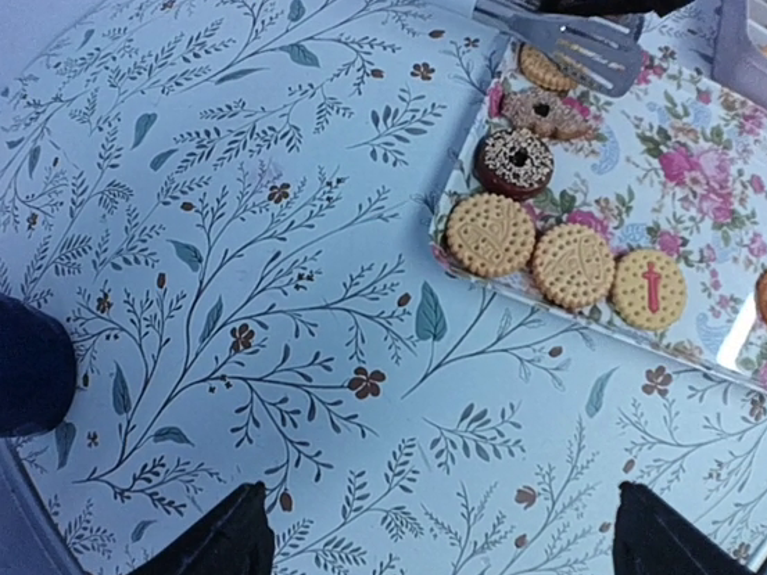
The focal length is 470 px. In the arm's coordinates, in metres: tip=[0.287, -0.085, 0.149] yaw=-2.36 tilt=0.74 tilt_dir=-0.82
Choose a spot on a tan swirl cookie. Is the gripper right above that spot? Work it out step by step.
Tan swirl cookie: at (491, 232)
Where the gripper would land: (433, 455)
Error right in the picture ≈ 0.031 m
Error up in the picture ≈ 0.119 m
Picture right, in the arm's axes = (cos(yaw), sin(yaw)) = (cos(-2.36), sin(-2.36)) = (-0.710, -0.704)
Picture up, in the arm's axes = (-sin(yaw), cos(yaw)) = (0.704, -0.710)
Move = error right * picture right + error up * picture up = 0.031 * (-0.710, -0.704) + 0.119 * (0.704, -0.710) = (0.062, -0.106) m
New position = tip + move = (0.287, -0.085) + (0.062, -0.106) = (0.349, -0.191) m
Distance to move = sqrt(0.062^2 + (-0.106)^2) = 0.123 m
Lined up (within 0.02 m)? 0.123 >= 0.02, so no
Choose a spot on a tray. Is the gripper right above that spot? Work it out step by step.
Tray: at (685, 169)
Where the gripper would land: (433, 455)
Error right in the picture ≈ 0.168 m
Error up in the picture ≈ 0.172 m
Picture right, in the arm's axes = (cos(yaw), sin(yaw)) = (cos(-2.36), sin(-2.36)) = (-0.710, -0.704)
Picture up, in the arm's axes = (-sin(yaw), cos(yaw)) = (0.704, -0.710)
Move = error right * picture right + error up * picture up = 0.168 * (-0.710, -0.704) + 0.172 * (0.704, -0.710) = (0.002, -0.240) m
New position = tip + move = (0.287, -0.085) + (0.002, -0.240) = (0.289, -0.325) m
Distance to move = sqrt(0.002^2 + (-0.240)^2) = 0.240 m
Lined up (within 0.02 m)? 0.240 >= 0.02, so no
